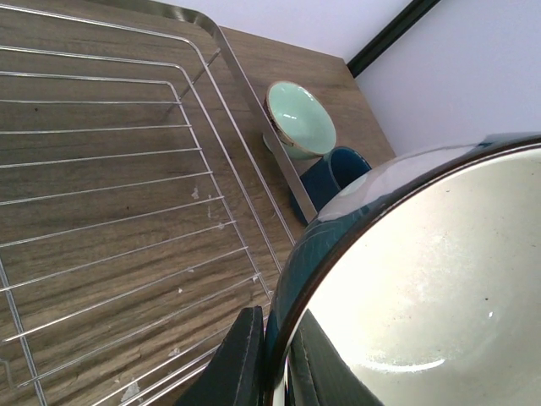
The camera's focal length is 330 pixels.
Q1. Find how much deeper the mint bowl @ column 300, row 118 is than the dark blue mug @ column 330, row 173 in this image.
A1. 0.104m

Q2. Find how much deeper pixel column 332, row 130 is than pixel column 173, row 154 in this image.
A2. 0.104m

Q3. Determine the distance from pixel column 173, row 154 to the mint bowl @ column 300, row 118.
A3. 0.201m

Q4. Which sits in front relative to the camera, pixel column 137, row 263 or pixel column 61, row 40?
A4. pixel column 137, row 263

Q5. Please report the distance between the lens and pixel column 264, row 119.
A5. 0.309m

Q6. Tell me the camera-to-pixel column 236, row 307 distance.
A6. 0.334m

